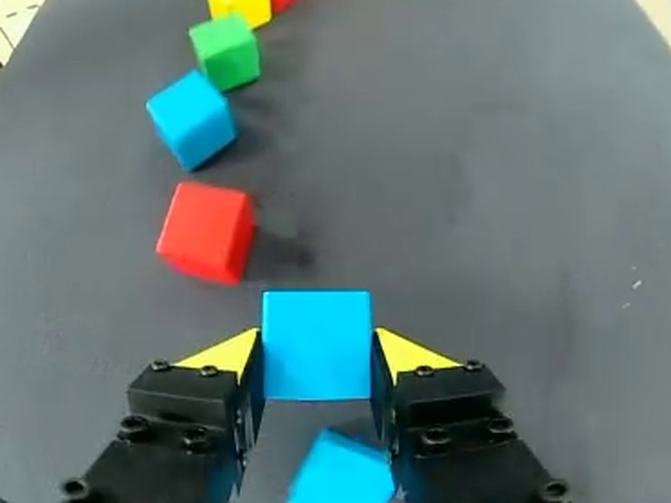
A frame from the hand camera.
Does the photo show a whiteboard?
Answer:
no
